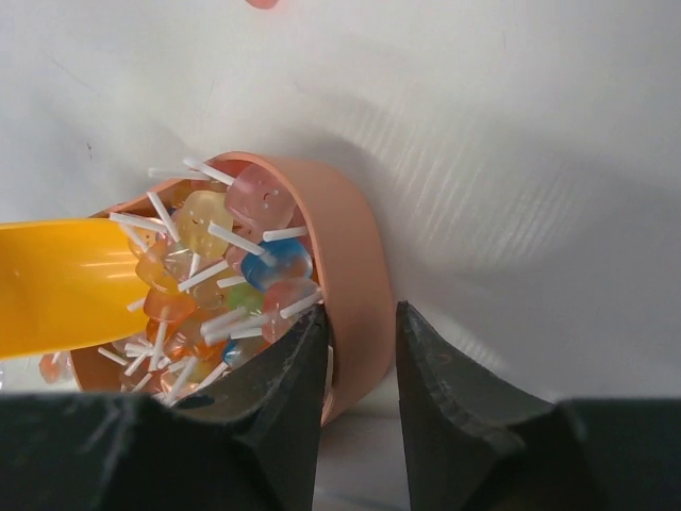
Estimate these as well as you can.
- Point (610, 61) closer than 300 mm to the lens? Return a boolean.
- True
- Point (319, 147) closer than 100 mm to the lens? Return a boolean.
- False
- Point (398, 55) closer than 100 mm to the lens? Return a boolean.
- False
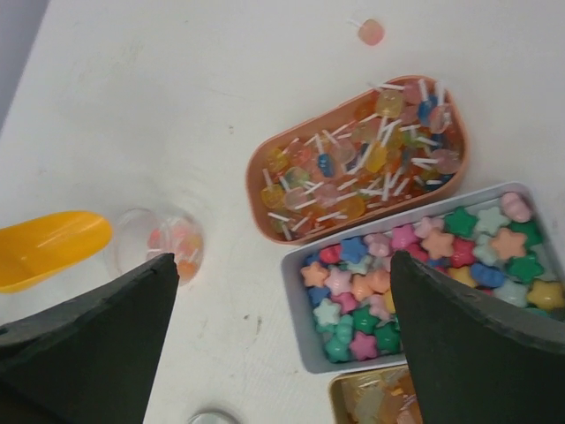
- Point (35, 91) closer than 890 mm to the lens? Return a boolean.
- True
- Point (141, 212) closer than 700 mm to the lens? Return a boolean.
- True
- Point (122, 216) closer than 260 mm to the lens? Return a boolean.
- False
